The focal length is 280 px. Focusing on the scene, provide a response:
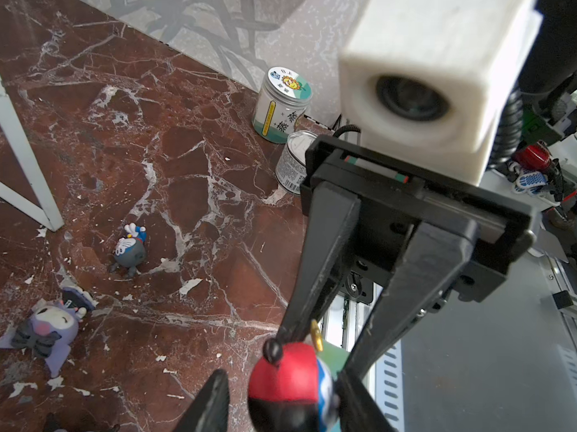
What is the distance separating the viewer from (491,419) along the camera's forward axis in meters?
0.362

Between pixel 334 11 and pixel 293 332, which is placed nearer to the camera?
pixel 293 332

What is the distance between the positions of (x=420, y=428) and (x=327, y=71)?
0.583 m

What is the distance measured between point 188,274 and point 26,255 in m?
0.153

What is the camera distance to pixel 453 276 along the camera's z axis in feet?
0.342

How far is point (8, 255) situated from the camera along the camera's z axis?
26.1 centimetres

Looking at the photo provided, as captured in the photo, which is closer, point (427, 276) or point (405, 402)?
point (427, 276)

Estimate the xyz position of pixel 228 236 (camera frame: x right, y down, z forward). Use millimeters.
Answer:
(-80, 26, 363)

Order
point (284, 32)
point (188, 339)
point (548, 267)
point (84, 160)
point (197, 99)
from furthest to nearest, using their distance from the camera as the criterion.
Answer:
point (548, 267) → point (284, 32) → point (197, 99) → point (84, 160) → point (188, 339)

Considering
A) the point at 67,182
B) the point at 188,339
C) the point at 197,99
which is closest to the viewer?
the point at 188,339

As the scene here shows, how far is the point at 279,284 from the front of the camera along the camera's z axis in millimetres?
354

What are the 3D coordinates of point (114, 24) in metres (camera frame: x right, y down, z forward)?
(-0.319, -0.327, 0.511)

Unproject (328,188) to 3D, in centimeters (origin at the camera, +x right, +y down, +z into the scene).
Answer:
(1.8, -1.1, 12.5)

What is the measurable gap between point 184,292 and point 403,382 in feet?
0.941

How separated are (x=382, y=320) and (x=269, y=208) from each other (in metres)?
0.323

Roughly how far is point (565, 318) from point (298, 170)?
60.0 centimetres

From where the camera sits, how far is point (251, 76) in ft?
2.054

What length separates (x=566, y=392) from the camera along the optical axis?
44.0 cm

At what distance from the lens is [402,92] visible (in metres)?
0.063

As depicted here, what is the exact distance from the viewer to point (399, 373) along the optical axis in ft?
1.141

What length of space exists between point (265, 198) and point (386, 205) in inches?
12.42

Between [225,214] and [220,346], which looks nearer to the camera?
[220,346]

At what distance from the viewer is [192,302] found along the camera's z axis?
302mm
